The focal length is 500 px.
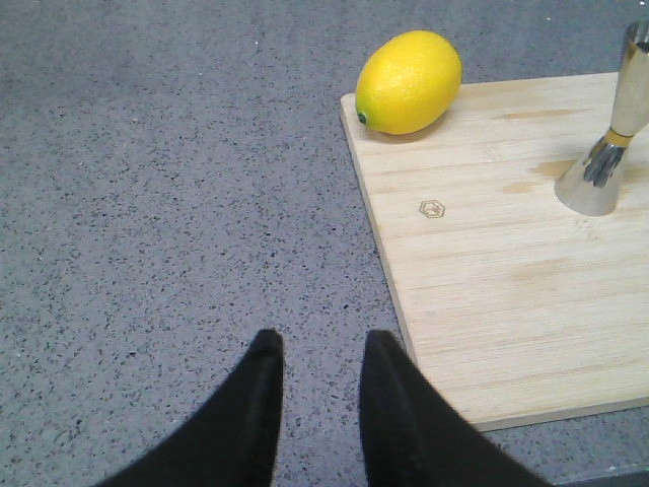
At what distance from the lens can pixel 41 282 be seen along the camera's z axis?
1.042ft

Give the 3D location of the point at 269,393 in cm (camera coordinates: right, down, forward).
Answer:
(-1.0, 2.9, 8.6)

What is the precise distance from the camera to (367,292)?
31.6 centimetres

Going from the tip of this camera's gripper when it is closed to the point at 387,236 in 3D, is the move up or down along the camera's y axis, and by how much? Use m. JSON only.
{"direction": "up", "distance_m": 0.024}

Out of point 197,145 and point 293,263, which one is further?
point 197,145

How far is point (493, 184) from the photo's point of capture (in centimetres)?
35.5

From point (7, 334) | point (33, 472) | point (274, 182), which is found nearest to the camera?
point (33, 472)

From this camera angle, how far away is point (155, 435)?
258mm

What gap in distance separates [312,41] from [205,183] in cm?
21.9

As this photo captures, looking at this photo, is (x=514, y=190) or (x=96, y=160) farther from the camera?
(x=96, y=160)

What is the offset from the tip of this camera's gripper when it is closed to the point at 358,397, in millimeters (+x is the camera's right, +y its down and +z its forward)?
(18, 61, 155)

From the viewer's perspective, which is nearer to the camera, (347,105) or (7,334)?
(7,334)

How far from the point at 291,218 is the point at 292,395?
0.127m

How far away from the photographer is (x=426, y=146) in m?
0.380

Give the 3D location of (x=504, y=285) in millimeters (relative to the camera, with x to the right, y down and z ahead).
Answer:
(107, 37, 299)

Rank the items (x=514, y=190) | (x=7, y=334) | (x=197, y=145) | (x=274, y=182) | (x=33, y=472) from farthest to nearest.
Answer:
(x=197, y=145) → (x=274, y=182) → (x=514, y=190) → (x=7, y=334) → (x=33, y=472)

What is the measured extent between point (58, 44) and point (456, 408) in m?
0.493

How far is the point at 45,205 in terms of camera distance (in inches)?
14.20

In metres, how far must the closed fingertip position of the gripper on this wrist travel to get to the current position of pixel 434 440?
0.047

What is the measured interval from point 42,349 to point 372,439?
0.258 metres

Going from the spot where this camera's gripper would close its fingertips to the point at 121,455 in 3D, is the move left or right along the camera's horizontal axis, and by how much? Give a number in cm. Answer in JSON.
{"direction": "left", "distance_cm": 10.1}

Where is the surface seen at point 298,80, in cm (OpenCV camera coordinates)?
(-2.5, -13.2, 46.5)

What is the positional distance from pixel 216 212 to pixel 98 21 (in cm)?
31.0

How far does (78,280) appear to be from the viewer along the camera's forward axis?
0.319m

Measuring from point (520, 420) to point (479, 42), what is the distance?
1.279 ft

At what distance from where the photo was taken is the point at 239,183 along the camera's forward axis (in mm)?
377

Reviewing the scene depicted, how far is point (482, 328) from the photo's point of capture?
11.03 inches
